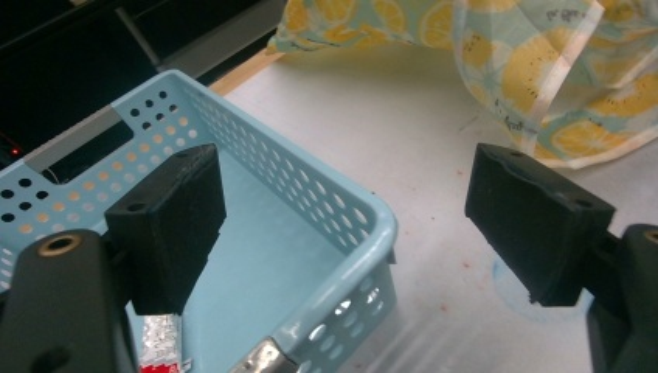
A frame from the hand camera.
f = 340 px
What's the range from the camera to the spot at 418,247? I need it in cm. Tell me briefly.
The spot at 418,247 has a depth from the camera of 21.3 cm.

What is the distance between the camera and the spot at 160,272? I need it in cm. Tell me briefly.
Seen from the camera, the spot at 160,272 lies at a depth of 7.3 cm.

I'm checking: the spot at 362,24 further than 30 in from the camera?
No.

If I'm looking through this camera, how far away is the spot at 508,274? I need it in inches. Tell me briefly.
The spot at 508,274 lies at roughly 7.3 in from the camera.

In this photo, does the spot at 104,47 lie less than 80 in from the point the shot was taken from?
Yes.

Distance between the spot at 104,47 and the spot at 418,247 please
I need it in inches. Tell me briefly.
Measured in 3D, the distance from the spot at 104,47 to the spot at 418,247 is 64.4 in.

